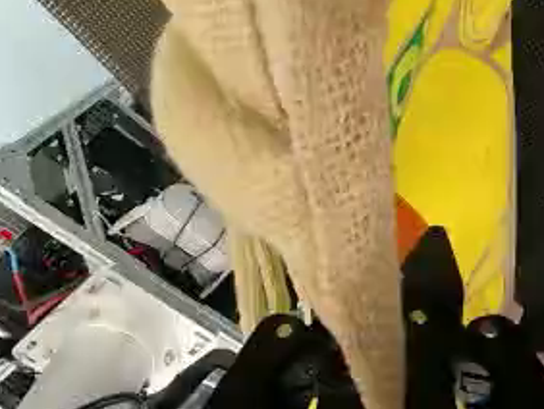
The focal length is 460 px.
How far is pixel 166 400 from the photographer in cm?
84.0

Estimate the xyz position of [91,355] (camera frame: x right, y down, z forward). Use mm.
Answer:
(-216, 184, 682)

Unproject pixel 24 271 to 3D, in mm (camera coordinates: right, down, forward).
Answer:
(-349, 89, 794)

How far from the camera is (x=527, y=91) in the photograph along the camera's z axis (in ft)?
1.058

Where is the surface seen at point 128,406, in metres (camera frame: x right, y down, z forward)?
(-0.173, 0.252, 0.692)

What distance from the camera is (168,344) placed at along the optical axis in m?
0.720

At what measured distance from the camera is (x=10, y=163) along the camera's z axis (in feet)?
2.121

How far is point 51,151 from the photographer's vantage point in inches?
27.65

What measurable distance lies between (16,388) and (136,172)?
37.6cm

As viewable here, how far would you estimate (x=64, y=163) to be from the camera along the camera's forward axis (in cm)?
71.3

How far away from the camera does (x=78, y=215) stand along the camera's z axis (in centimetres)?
69.4

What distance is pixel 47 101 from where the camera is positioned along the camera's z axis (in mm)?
1238

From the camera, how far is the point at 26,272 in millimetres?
794

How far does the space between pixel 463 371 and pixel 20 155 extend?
66.0 centimetres

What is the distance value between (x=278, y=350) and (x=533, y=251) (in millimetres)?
378

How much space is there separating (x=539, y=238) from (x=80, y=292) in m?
0.572
